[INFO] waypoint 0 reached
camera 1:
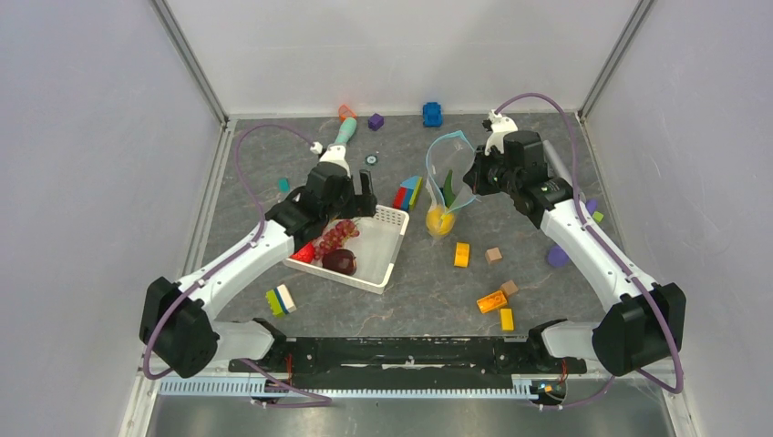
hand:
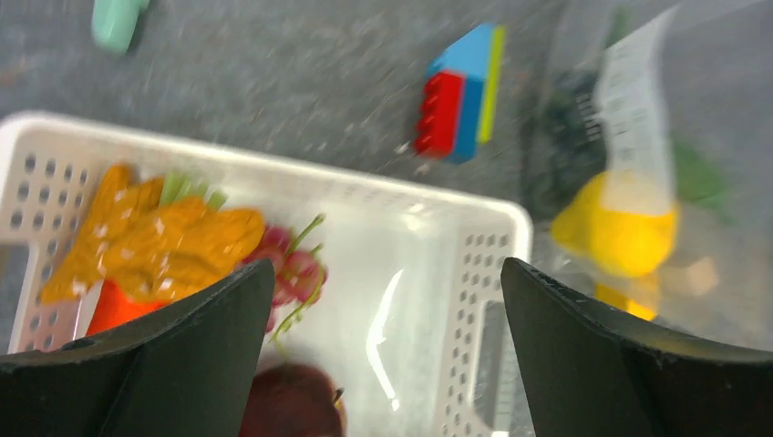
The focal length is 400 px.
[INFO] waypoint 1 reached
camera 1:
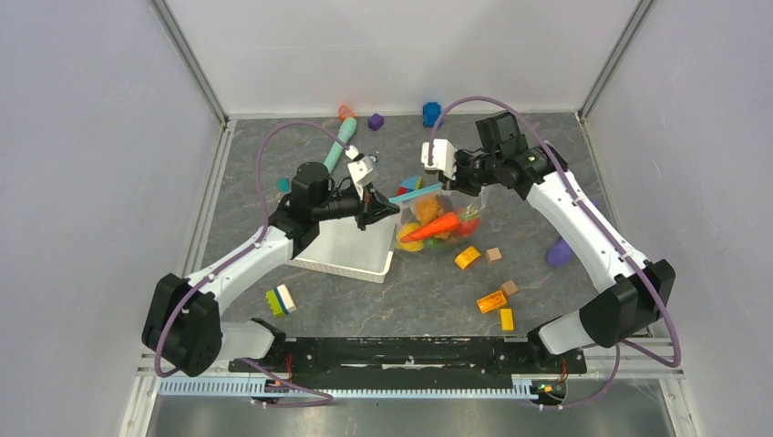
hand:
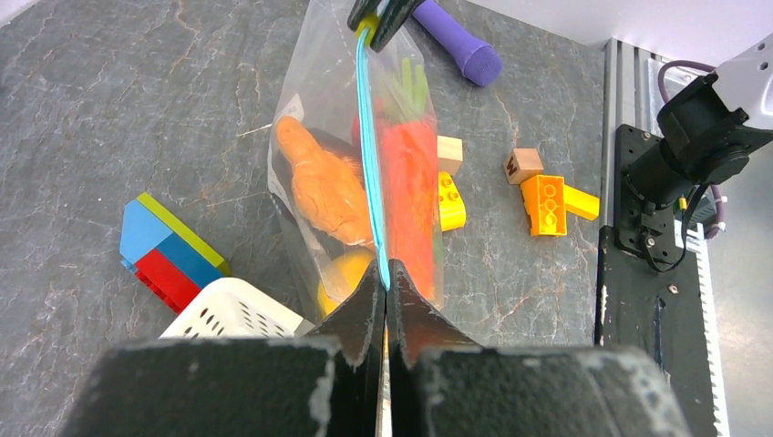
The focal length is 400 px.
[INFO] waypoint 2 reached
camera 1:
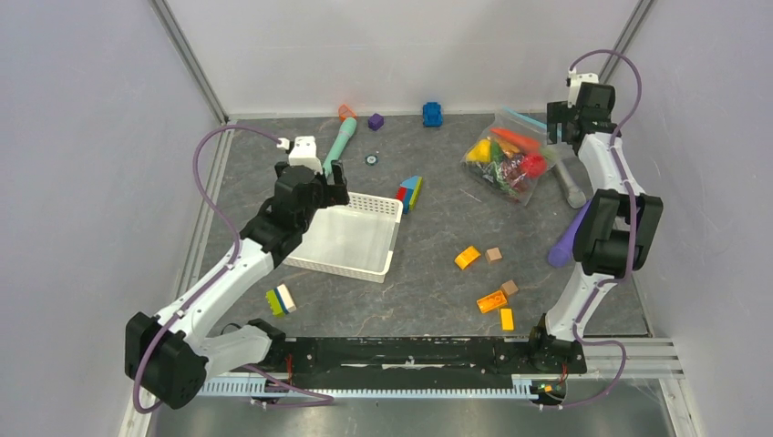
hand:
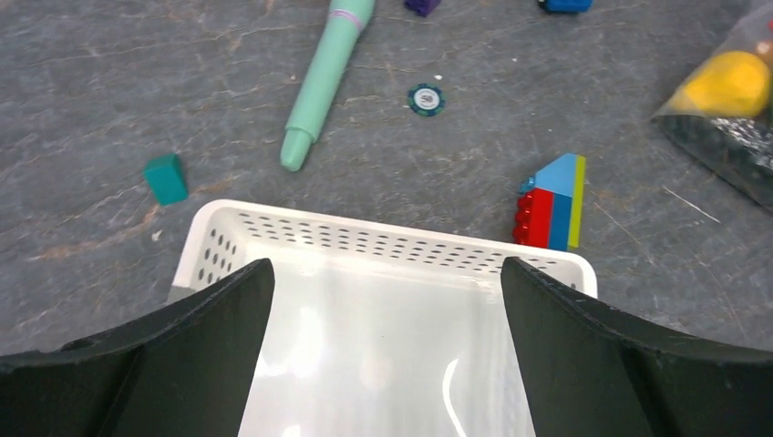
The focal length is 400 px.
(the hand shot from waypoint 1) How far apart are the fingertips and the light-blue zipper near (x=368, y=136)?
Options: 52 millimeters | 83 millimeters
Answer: 52 millimeters
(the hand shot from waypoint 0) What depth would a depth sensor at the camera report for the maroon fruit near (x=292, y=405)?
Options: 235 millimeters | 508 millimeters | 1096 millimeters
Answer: 235 millimeters
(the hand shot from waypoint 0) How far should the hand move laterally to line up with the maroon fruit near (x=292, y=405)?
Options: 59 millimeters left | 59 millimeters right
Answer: 59 millimeters left
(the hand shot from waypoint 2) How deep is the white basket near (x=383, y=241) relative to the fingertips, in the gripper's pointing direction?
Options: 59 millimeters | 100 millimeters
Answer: 100 millimeters
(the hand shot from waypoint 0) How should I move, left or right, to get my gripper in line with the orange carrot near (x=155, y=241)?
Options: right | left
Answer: left
